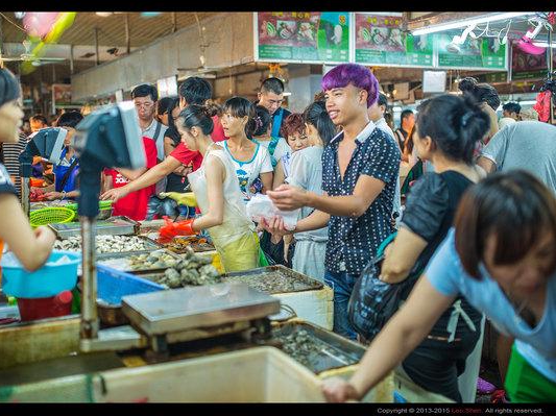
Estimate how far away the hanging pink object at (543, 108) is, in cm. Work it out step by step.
Edge pixels: (542, 90), (542, 122)
Real size ~ 32.4 cm
Size in pixels = 122 - 90 = 32 px
Focal length ~ 570 px
Distance from the camera = focal length * real size / size in pixels = 570 * 32.4 / 32 = 577.1 cm
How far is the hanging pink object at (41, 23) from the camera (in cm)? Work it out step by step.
Edge pixels: (22, 20), (57, 20)
Real size ~ 25.2 cm
Size in pixels = 57 - 22 = 35 px
Distance from the camera = focal length * real size / size in pixels = 570 * 25.2 / 35 = 410.4 cm
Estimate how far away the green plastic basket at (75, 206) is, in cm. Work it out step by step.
Edge pixels: (65, 206), (112, 205)
Real size ~ 36.6 cm
Size in pixels = sqrt((112 - 65)**2 + (206 - 205)**2) = 47 px
Distance from the camera = focal length * real size / size in pixels = 570 * 36.6 / 47 = 443.9 cm
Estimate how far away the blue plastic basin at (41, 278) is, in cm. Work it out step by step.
Edge pixels: (1, 272), (79, 272)
Real size ~ 28.8 cm
Size in pixels = 79 - 1 = 78 px
Distance from the camera = focal length * real size / size in pixels = 570 * 28.8 / 78 = 210.5 cm
